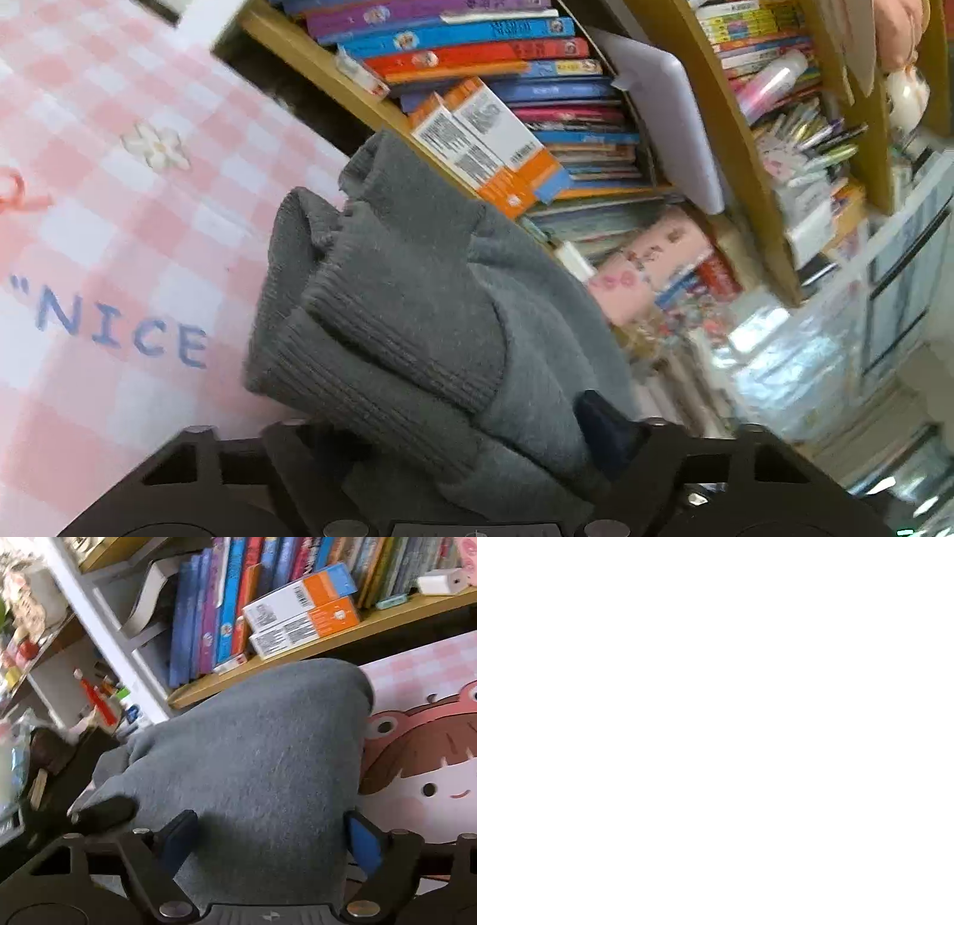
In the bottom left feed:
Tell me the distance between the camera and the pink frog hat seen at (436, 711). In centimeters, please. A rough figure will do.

about 21 centimeters

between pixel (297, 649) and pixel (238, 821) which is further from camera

pixel (297, 649)

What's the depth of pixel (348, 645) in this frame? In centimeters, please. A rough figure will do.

about 40 centimeters

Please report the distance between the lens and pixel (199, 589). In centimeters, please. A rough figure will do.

about 47 centimeters

